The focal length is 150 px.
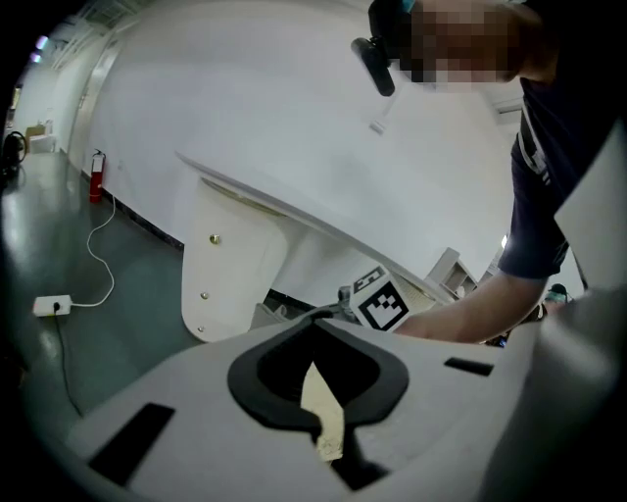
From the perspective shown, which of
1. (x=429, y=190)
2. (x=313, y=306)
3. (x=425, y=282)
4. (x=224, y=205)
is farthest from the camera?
(x=313, y=306)

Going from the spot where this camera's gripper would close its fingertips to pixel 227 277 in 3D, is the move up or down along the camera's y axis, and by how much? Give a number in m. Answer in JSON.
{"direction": "down", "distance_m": 0.035}

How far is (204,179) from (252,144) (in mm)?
528

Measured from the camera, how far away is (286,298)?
1071 mm

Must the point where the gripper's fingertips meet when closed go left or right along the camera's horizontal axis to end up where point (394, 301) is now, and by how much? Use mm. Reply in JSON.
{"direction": "right", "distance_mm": 101}

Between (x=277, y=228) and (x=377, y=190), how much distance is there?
2.204 feet

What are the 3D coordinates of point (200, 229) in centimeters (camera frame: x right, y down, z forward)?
(-30.4, -5.2, 34.1)

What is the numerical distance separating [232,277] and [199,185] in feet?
0.919

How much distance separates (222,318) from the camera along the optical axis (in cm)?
49.8

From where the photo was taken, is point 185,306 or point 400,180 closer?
point 185,306

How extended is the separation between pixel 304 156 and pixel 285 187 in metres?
0.193

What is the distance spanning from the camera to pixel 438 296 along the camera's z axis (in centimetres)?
39.1

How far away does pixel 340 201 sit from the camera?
0.802 meters

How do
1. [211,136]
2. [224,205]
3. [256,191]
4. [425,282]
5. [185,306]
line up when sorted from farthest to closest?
1. [211,136]
2. [185,306]
3. [425,282]
4. [224,205]
5. [256,191]

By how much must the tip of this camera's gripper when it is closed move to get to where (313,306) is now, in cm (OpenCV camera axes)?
(-1.1, 39.5, 100.5)

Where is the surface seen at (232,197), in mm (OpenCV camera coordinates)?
(-183, -118, 302)

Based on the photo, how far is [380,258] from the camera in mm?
366

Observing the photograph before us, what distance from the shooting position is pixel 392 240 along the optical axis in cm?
90.7

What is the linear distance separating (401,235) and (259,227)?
2.946ft

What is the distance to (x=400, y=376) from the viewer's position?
0.043m

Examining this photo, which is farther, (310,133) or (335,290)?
(335,290)

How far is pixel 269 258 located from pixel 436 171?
1.117m

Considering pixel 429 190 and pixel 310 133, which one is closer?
pixel 310 133

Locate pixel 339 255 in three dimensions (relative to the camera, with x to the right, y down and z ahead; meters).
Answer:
(0.169, 0.040, 0.951)

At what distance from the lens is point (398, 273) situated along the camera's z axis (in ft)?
1.266

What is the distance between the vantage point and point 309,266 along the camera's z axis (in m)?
0.972

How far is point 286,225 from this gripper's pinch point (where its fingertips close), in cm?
33.5
